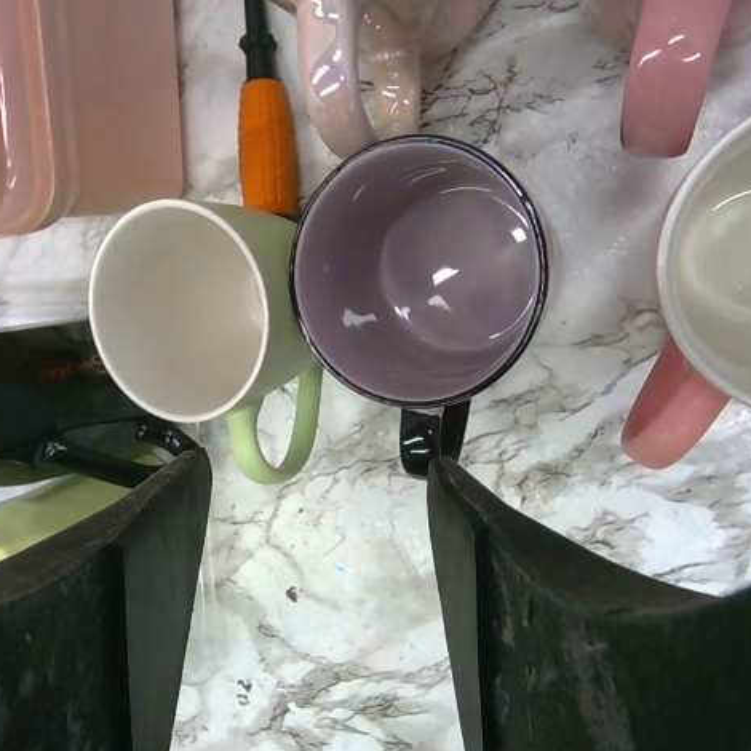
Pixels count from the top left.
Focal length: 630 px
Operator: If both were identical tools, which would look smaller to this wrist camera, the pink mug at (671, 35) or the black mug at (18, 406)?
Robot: The black mug
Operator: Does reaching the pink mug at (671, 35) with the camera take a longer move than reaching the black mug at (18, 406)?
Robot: No
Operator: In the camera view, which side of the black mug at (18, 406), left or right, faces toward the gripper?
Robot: Right
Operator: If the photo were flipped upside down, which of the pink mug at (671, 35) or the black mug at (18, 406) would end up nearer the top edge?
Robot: The black mug
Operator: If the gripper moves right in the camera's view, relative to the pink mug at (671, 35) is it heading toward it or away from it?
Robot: Toward it
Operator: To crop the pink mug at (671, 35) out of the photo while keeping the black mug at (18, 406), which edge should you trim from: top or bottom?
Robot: Top
